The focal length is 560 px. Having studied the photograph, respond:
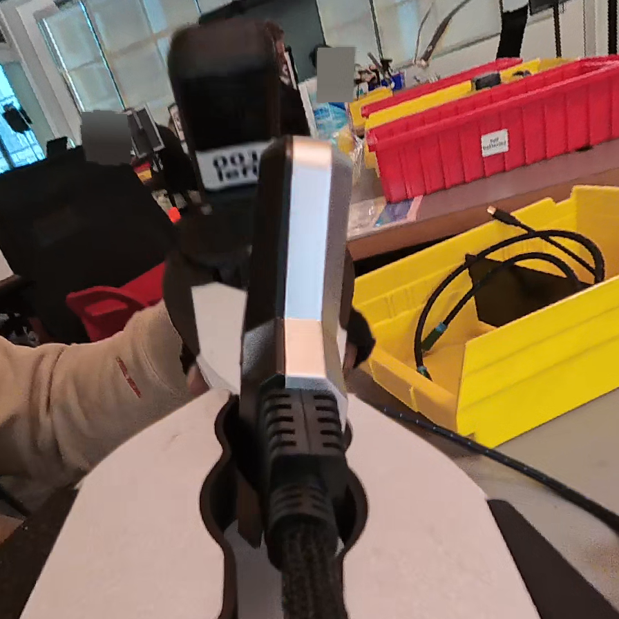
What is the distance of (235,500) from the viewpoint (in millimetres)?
108

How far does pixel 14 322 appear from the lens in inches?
38.04

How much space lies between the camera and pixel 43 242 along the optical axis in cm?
119.3

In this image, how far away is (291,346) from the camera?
0.104 metres

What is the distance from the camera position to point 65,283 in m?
1.183

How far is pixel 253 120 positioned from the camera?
273 mm

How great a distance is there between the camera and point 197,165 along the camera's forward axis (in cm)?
29.3

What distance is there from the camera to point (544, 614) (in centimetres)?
6.8
